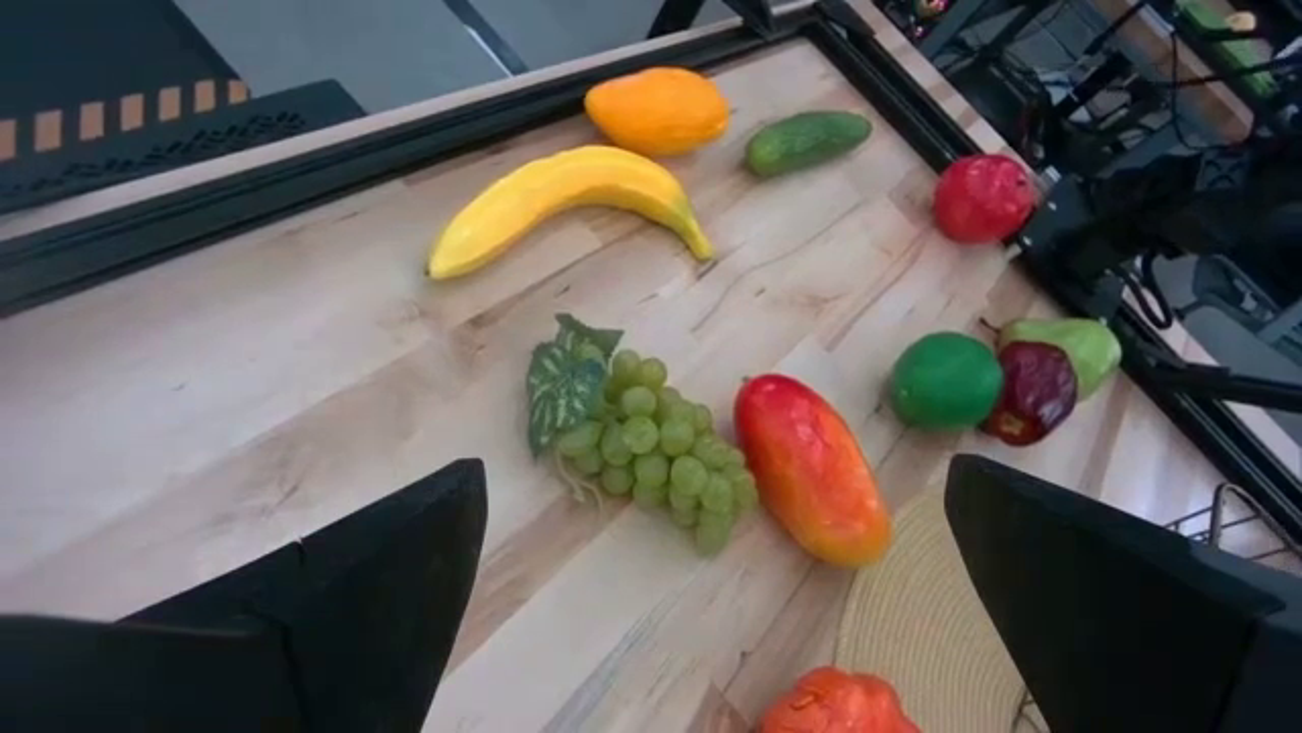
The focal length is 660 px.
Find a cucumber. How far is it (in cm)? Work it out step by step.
Position in the image: (806, 139)
Edges: (798, 114), (815, 164)
Apparent size = √((815 - 798)² + (164 - 114)²) = 53 px
Physical size ≈ 4.3 cm
Distance from the camera = focal length · physical size / apparent size = 660 · 4.3 / 53 = 53.5 cm
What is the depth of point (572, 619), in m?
0.31
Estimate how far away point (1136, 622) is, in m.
0.07
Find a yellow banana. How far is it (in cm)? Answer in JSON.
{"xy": [590, 176], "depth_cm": 40.8}
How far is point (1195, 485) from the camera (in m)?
0.62
